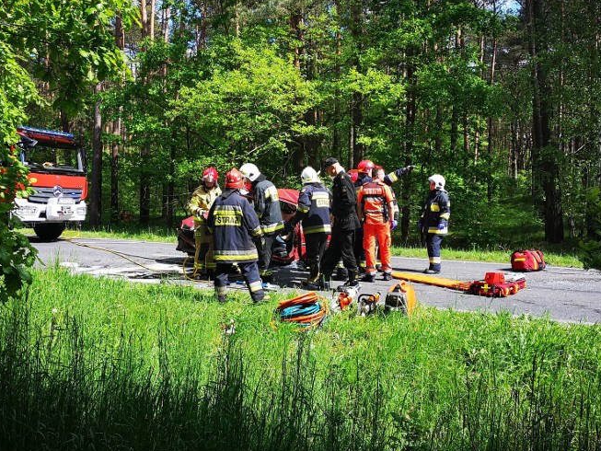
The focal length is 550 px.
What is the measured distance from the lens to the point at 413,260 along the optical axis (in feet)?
43.3

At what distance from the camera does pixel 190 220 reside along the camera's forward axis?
36.2 feet

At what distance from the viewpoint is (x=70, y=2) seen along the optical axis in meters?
4.36

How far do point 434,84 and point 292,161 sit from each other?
19.0 ft

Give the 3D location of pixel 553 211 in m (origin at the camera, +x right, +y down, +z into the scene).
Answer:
(8.58, -0.49, 18.81)

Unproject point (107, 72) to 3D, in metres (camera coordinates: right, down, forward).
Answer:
(-1.57, -1.24, 4.42)

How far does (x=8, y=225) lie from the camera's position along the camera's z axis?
112 inches

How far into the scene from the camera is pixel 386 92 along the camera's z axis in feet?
59.5

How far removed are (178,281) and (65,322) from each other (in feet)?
14.2

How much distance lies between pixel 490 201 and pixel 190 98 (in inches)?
453

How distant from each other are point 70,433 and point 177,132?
63.2 feet

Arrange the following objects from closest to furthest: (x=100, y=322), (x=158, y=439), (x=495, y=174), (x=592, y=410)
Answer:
(x=158, y=439), (x=592, y=410), (x=100, y=322), (x=495, y=174)

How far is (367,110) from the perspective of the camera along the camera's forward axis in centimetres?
2004

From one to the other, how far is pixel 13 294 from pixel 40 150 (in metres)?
14.7

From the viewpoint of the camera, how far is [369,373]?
14.3 feet

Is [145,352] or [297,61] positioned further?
[297,61]

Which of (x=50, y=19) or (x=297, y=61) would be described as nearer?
(x=50, y=19)

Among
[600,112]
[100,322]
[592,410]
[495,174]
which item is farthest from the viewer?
[495,174]

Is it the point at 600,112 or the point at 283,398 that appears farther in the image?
the point at 600,112

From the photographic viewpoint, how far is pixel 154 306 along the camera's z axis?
21.4 ft

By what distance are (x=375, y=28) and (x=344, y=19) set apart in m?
1.26

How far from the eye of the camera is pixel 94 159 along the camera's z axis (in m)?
24.9

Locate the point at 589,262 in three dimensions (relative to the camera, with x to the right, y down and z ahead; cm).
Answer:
(151, 19, 291)
